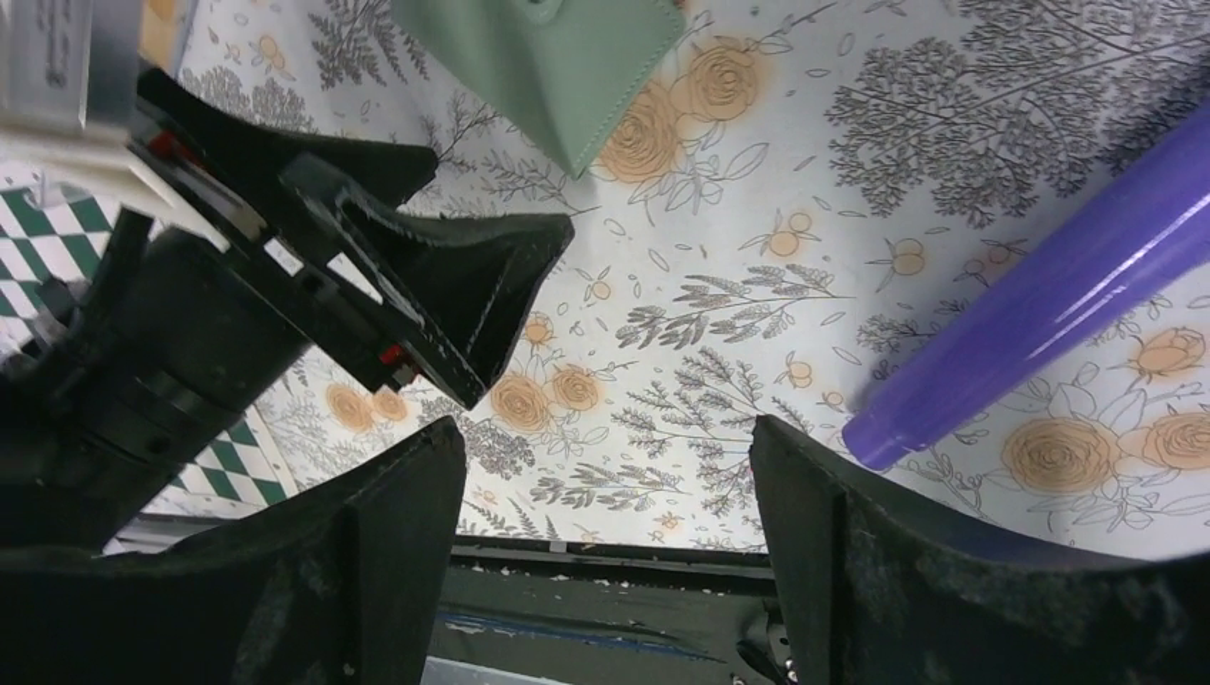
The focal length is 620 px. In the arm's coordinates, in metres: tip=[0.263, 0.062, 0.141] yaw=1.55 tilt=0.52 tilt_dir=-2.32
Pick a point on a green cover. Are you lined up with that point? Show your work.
Green cover: pixel (557, 57)
Spot straight below the gripper: (740, 237)
Gap right in the picture ≈ -0.075 m
Gap up in the picture ≈ 0.067 m
Picture right, in the arm's axes = (cos(yaw), sin(yaw)) = (cos(1.55), sin(1.55)) = (0.021, 1.000)
Picture up, in the arm's axes = (-sin(yaw), cos(yaw)) = (-1.000, 0.021)
Move = gap right × picture right + gap up × picture up = -0.075 × (0.021, 1.000) + 0.067 × (-1.000, 0.021) = (-0.069, -0.074) m
Target = tip + move = (0.263, 0.062) + (-0.069, -0.074) = (0.194, -0.012) m
Length of the move = √((-0.069)² + (-0.074)²) = 0.101 m
Lined up (within 0.02 m)? 0.101 ≥ 0.02, so no
